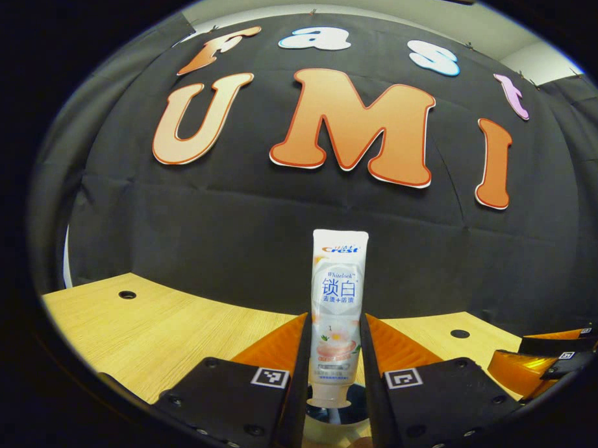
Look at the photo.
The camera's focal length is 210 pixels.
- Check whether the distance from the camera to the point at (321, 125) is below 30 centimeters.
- no
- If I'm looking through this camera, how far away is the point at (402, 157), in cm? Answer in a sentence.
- The point at (402, 157) appears at a camera distance of 41.1 centimeters.
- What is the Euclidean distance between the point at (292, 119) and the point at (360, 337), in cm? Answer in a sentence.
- The distance separating the point at (292, 119) and the point at (360, 337) is roughly 48.7 centimeters.
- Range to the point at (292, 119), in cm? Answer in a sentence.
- The distance from the camera to the point at (292, 119) is 43.2 centimeters.
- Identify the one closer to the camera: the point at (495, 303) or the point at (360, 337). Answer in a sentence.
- Out of the point at (495, 303) and the point at (360, 337), closest to the camera is the point at (360, 337).
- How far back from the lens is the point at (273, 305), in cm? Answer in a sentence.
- In this image, the depth of the point at (273, 305) is roughly 48.9 centimeters.
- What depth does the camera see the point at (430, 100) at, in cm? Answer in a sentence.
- From the viewpoint of this photo, the point at (430, 100) is 38.1 centimeters away.
